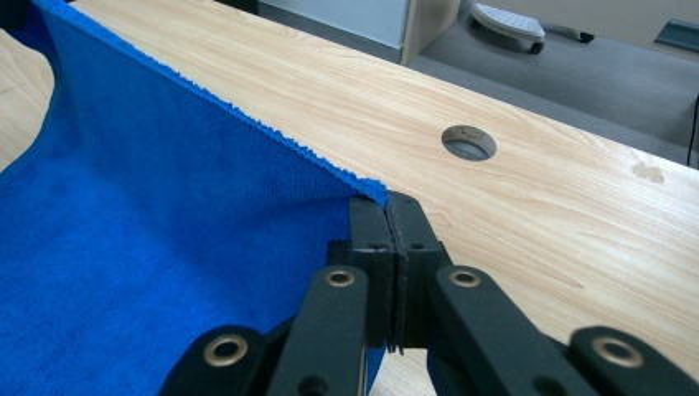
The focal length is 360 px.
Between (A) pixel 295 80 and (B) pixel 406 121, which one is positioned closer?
(B) pixel 406 121

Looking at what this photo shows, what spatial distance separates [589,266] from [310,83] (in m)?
0.297

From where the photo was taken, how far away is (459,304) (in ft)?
0.202

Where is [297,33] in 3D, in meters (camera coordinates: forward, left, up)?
(0.449, 0.064, 0.206)

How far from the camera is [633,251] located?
0.838ft

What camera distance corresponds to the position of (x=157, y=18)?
1.510 ft

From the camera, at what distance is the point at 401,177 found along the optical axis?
294mm

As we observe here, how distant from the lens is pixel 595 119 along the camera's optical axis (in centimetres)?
134.7

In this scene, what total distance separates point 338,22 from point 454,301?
173.2 cm

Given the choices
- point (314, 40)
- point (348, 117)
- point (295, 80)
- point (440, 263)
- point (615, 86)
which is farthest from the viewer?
point (615, 86)

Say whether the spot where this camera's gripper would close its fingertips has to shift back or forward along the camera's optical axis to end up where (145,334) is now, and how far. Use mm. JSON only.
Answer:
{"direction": "forward", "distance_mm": 89}

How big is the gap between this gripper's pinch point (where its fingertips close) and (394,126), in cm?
23.8

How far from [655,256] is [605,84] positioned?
5.301 feet

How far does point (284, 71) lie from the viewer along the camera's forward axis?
390mm

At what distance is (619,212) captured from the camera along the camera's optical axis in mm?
280

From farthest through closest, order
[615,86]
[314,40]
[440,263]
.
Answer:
[615,86], [314,40], [440,263]

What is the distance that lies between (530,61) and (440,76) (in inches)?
18.00

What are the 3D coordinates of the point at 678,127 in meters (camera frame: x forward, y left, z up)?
(1.337, -1.238, 0.262)

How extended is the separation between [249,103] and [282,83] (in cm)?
4.7

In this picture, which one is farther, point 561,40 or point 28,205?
point 561,40

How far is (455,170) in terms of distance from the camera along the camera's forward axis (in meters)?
0.301

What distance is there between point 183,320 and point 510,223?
0.755ft

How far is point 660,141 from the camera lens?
1285mm

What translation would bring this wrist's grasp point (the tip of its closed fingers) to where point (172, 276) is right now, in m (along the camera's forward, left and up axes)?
(0.107, 0.117, -0.042)

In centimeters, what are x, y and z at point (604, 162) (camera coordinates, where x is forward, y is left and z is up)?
(31.8, -22.8, 3.1)

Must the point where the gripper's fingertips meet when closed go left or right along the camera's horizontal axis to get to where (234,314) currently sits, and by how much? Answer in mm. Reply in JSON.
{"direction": "left", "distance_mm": 75}
